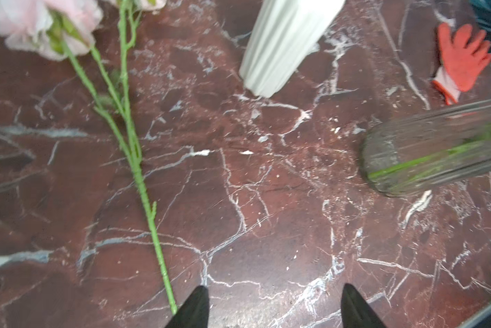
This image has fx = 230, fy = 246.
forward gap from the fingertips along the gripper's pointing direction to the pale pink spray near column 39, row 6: 16.1 cm
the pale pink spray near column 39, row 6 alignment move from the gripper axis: left: 19.1 cm; up: 10.9 cm
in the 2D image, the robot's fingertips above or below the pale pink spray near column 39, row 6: below
